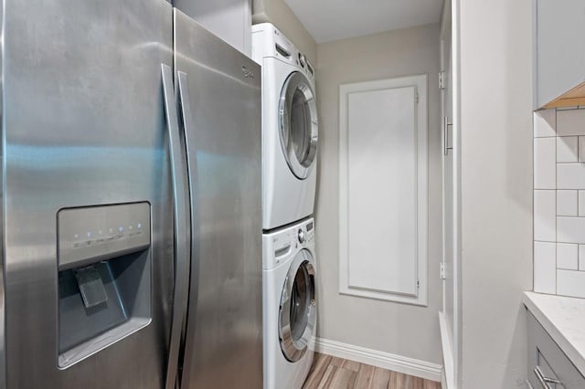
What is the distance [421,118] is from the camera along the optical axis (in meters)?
2.01

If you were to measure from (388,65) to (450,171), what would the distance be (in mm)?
1017

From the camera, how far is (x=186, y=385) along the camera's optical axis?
2.96 ft

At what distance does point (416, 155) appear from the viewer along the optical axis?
6.66ft

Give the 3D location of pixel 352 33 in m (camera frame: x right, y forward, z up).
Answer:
(0.42, 2.11, 1.13)

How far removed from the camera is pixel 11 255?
1.68ft

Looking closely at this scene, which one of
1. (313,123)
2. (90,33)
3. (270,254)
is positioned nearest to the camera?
(90,33)

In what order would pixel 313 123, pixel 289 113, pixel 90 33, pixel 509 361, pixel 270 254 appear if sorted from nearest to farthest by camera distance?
1. pixel 90 33
2. pixel 509 361
3. pixel 270 254
4. pixel 289 113
5. pixel 313 123

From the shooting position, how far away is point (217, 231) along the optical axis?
103 centimetres

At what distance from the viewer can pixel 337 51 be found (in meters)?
2.23

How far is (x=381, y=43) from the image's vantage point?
2.10 m

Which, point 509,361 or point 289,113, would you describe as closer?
point 509,361

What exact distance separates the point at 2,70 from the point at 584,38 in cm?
120

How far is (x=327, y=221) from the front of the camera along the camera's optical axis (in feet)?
7.56

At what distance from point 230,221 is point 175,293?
340mm

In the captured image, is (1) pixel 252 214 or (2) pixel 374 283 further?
(2) pixel 374 283

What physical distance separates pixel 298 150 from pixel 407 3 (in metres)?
1.05

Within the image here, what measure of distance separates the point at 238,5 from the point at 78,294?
132cm

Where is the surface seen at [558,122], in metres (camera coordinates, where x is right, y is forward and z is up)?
(0.88, 1.00, 0.24)

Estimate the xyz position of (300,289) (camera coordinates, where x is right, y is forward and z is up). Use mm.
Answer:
(49, 1927, -602)

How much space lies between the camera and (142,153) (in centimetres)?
77

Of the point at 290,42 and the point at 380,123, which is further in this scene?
the point at 380,123

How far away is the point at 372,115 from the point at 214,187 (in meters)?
1.49
